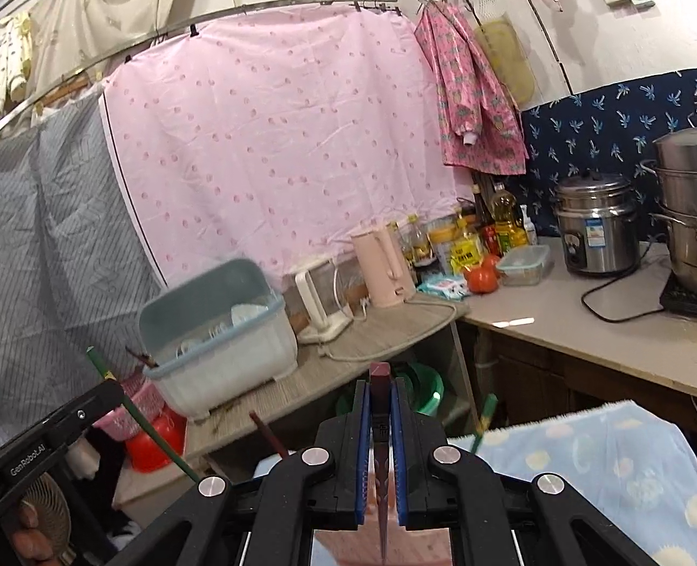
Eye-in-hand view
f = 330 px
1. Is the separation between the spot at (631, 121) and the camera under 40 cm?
no
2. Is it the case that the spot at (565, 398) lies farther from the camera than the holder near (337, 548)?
yes
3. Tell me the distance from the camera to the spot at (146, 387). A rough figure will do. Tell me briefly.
78 cm.
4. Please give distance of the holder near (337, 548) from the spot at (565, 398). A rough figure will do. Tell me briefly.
Somewhere around 75 cm.
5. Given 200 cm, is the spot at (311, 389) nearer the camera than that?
yes
